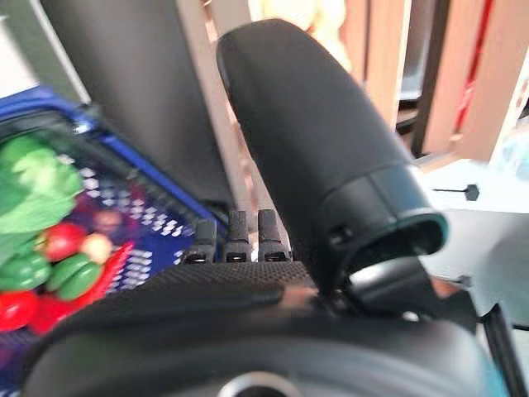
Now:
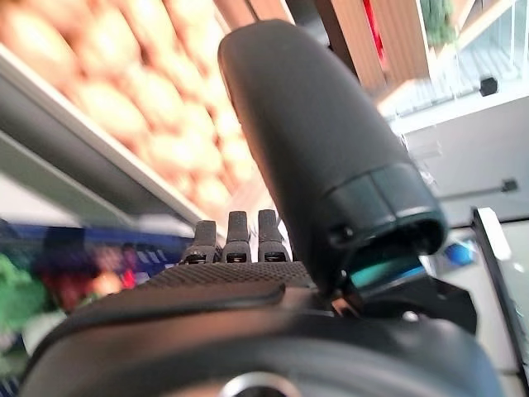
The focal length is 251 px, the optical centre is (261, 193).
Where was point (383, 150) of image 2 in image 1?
on the gripper
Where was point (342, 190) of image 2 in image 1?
on the gripper
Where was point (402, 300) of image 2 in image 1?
on the gripper
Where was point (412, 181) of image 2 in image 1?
on the gripper
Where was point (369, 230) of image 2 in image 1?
on the gripper
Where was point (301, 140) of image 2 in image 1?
on the gripper
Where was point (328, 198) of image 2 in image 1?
on the gripper
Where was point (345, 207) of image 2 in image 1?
on the gripper
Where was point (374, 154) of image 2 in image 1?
on the gripper
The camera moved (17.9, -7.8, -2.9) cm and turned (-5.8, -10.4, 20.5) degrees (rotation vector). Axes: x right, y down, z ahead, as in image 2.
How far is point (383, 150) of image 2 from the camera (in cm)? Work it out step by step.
Same point in image 1: it moves with the camera, so can't triangulate
Depth by eye ≈ 5.3 cm
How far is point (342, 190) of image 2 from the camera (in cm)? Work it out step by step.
Same point in image 1: it moves with the camera, so can't triangulate
Depth by eye ≈ 5.2 cm
